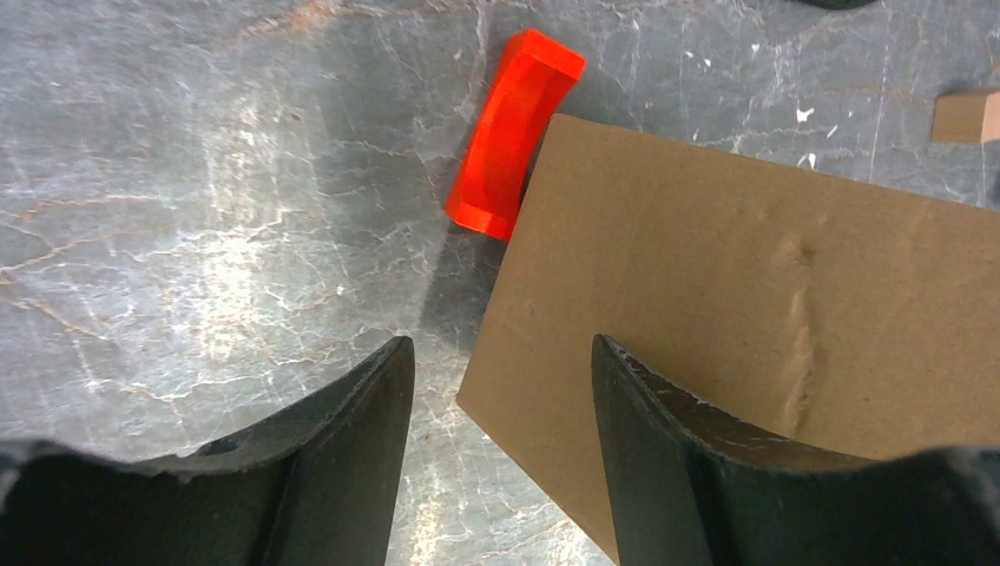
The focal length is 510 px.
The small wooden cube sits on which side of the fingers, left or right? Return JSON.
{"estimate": "right"}
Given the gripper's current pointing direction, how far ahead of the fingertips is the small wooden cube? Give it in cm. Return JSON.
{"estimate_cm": 15.8}
